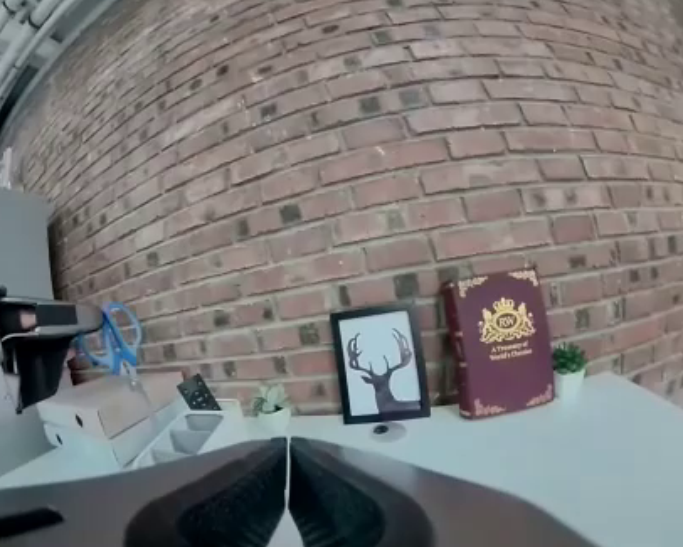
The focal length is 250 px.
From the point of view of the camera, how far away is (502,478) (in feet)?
0.748

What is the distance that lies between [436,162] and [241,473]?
531mm

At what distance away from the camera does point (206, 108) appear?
0.521 m

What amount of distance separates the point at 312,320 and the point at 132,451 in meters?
0.436

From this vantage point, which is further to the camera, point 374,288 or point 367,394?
point 374,288

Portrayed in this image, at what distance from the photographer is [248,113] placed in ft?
1.663

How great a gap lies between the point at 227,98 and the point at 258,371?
63.4 centimetres

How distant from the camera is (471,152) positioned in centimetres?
46.3

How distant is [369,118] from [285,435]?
62.2 centimetres

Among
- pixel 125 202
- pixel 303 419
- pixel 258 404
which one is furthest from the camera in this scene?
pixel 125 202

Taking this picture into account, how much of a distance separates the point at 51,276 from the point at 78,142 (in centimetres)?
51.8

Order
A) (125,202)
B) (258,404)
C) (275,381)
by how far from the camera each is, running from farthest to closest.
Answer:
1. (125,202)
2. (275,381)
3. (258,404)

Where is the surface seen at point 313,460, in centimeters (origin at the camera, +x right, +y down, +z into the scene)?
(-0.8, 6.7, 7.6)

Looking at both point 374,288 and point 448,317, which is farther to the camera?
point 374,288

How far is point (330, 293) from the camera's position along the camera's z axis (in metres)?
0.478

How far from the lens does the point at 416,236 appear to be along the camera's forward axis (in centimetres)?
46.8

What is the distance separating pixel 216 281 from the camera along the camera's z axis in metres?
0.502

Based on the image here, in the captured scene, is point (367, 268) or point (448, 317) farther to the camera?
point (367, 268)

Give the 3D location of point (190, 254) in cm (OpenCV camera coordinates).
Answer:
(-33.4, -5.1, 51.0)

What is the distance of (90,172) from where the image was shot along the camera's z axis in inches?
22.22

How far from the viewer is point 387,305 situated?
0.456 metres

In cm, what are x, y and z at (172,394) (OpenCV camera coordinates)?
(-38.2, 27.3, 45.4)

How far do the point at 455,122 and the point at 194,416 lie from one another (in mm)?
695
